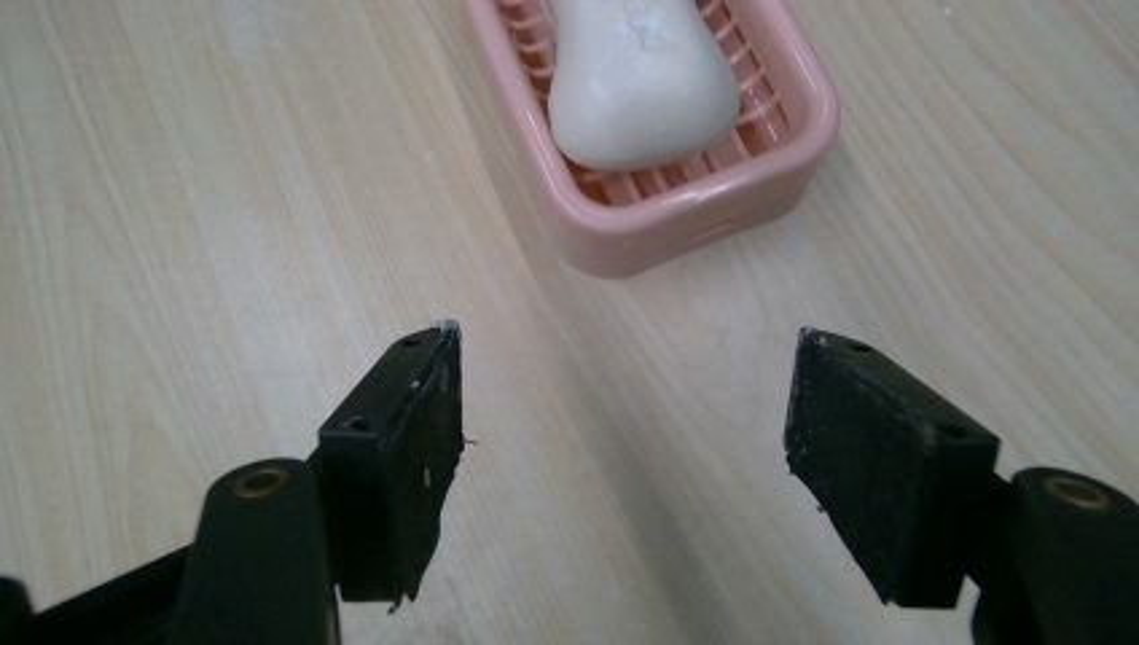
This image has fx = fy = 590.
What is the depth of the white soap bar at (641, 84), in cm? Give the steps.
Actual span ~ 4.5 cm
Opposite edges: (554, 84), (734, 84)
Apparent span = 734 - 554 = 180 px
Depth = focal length * actual span / apparent span = 590 * 4.5 / 180 = 14.8 cm
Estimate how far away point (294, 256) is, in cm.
18.8
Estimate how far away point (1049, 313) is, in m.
0.171
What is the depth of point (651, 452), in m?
0.169
